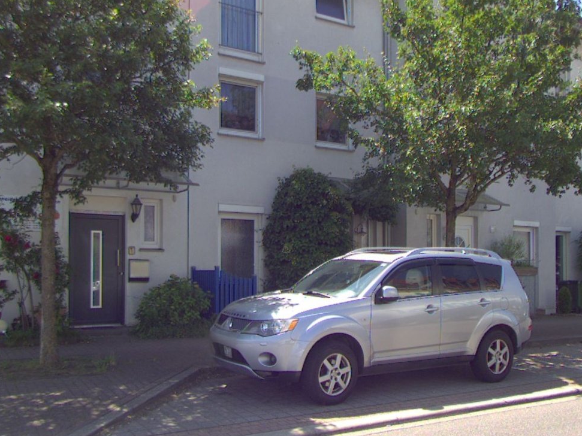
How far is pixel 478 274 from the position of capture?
782 centimetres

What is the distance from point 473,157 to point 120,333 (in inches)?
275

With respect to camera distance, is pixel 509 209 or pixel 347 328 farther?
pixel 509 209

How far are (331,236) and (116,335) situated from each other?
4.52m

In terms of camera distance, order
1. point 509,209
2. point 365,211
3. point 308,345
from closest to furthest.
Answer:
point 308,345 → point 365,211 → point 509,209

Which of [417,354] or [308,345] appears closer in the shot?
[308,345]

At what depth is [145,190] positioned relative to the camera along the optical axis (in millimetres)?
11491

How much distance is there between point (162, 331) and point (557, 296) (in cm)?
1146

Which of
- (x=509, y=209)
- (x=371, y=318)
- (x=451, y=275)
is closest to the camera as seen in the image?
(x=371, y=318)

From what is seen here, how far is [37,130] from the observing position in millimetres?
6767

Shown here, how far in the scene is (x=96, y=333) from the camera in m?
9.90

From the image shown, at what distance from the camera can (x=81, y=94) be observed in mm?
5938

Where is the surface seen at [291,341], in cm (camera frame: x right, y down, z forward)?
(0, 124, 611)

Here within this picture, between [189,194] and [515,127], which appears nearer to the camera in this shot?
[515,127]

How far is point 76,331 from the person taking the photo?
953cm

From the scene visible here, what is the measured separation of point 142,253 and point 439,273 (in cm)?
599

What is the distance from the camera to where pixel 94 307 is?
36.0 ft

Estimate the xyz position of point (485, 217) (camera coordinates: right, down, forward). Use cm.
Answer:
(511, -1, 1568)

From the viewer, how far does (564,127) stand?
9.14 m

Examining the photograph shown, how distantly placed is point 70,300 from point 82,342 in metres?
2.03

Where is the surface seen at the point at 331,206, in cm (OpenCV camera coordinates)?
(84, -22, 1230)

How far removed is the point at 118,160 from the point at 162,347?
2902mm

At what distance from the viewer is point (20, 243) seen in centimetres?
911
